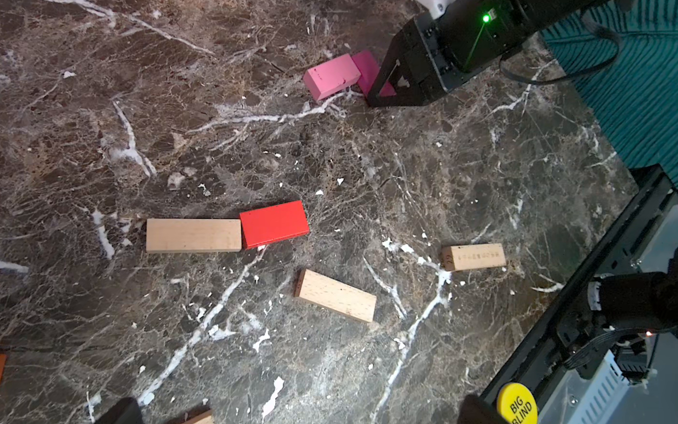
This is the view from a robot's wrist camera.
Straight-line distance, the red block at (x=273, y=224) to the tan block at (x=193, y=236): 6.9 cm.
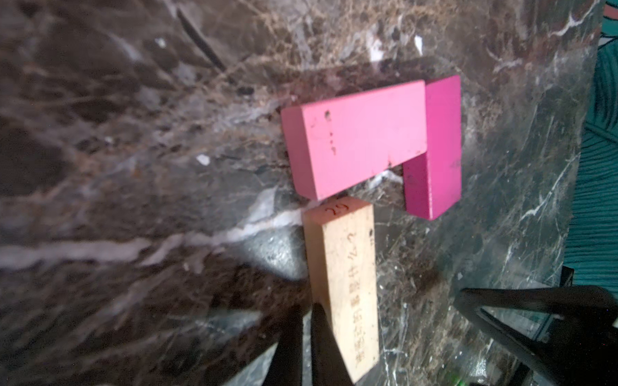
Straight-line distance, the tan block at (x=349, y=277) to the magenta block at (x=441, y=144): 7.2 cm.
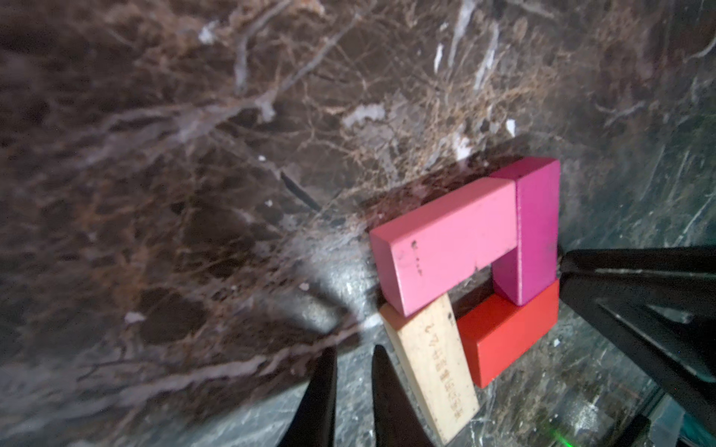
Straight-line distance, the table at (x=194, y=194) to the pink block at (x=446, y=244): 8.1 cm.
